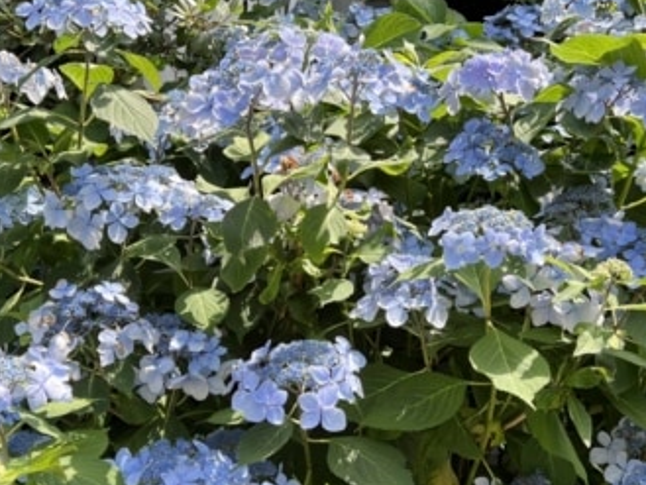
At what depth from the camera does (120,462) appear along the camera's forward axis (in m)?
1.51

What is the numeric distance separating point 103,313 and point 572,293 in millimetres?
801

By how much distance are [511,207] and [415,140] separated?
10.2 inches

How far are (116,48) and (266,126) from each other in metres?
0.44

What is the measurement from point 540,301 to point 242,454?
0.57 meters

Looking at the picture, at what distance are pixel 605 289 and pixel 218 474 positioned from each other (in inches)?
28.2

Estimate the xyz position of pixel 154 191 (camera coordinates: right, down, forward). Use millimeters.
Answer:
(-296, -88, 1719)

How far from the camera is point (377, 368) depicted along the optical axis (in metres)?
1.73

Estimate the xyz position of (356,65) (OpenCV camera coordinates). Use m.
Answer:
(0.06, -0.30, 1.70)

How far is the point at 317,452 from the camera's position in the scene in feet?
5.65

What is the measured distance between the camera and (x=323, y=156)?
5.78 ft

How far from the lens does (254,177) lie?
5.80 feet

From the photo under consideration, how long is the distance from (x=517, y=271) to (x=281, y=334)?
52cm

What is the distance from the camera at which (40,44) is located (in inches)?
97.1

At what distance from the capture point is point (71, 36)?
1.87m

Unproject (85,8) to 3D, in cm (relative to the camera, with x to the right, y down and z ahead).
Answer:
(-43, -42, 180)

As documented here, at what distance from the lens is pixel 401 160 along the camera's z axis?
1.92m

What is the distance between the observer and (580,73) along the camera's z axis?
1.76 metres
